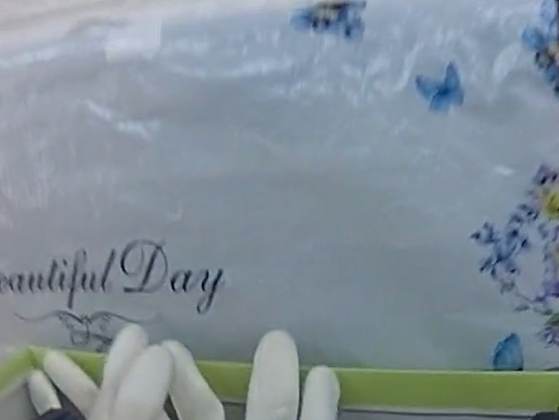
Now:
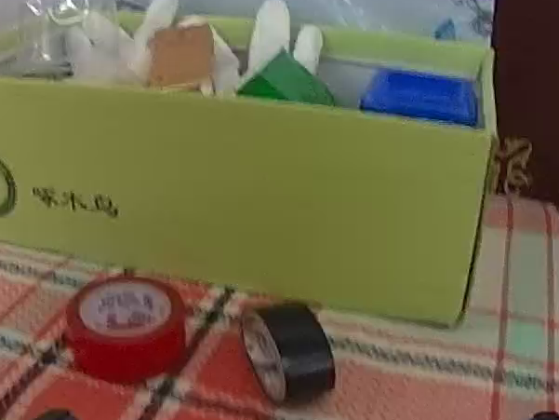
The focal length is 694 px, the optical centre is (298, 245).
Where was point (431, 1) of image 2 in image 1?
[483, 312]
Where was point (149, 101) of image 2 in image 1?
out of view
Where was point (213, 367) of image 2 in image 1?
out of view
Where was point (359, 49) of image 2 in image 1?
[392, 395]
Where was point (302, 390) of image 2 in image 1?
out of view
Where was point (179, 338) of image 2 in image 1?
out of view
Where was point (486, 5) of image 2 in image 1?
out of view
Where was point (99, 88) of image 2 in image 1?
out of view
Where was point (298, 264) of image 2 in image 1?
out of view
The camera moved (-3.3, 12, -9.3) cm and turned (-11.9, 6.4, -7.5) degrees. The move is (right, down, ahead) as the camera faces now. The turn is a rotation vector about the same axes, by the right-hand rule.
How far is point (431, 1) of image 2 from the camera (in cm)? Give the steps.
In image 1: (483, 312)
Lens distortion: too large to triangulate
Depth by eye ≈ 38.8 cm
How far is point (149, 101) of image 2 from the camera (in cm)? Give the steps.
In image 1: out of view, so can't triangulate
Depth by eye ≈ 27.0 cm
